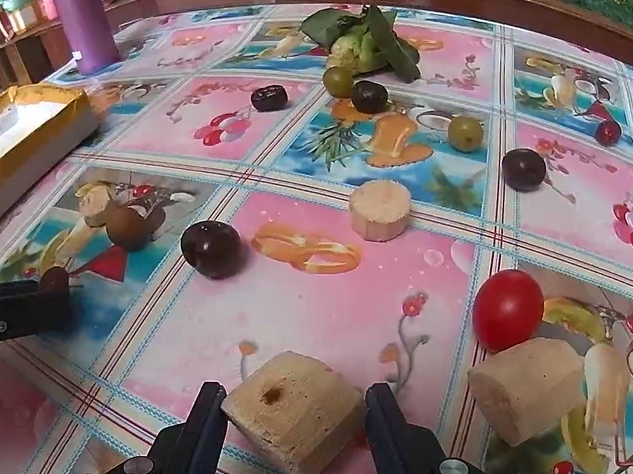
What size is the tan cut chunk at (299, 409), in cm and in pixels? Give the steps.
Real span ≈ 3.1 cm
Opposite edges: (260, 450), (338, 371)
Apparent span = √((338 - 260)² + (450 - 371)²) = 111 px
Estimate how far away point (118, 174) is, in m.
0.249
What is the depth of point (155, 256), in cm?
19.7
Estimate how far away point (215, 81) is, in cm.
32.8
